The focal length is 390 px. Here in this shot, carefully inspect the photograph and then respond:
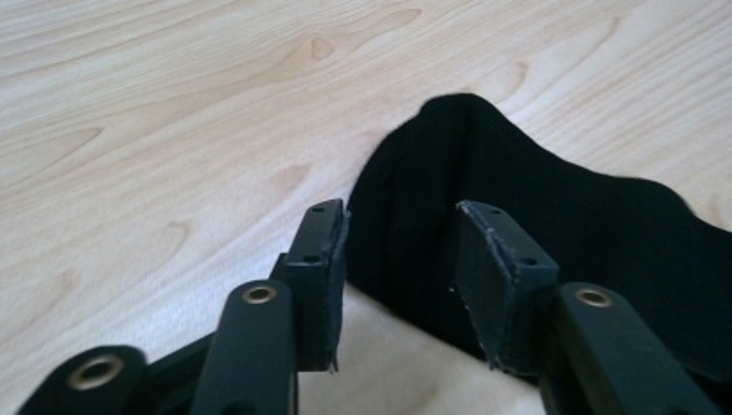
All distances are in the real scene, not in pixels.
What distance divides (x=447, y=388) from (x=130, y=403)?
9.6 cm

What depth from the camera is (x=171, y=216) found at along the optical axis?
148mm

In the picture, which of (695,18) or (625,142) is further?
(695,18)

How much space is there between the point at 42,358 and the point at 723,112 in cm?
28.6

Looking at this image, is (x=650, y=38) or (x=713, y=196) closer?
(x=713, y=196)

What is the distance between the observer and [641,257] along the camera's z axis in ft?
0.442

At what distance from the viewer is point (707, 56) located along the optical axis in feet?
0.628

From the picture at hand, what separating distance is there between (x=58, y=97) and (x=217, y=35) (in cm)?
7.7

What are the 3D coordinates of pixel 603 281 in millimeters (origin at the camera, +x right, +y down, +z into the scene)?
(75, 23, 122)

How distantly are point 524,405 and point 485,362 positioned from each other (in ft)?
0.054

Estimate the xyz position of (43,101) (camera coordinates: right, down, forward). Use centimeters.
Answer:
(-14.5, -4.8, 17.4)

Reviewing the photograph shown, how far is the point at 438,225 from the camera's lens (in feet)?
0.436

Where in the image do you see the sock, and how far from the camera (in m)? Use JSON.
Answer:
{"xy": [567, 211], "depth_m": 0.141}

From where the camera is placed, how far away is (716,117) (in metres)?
0.174

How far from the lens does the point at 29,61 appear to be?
7.25 inches

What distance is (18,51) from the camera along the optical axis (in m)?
0.187

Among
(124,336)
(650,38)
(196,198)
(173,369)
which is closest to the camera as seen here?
(173,369)

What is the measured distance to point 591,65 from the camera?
0.617 ft
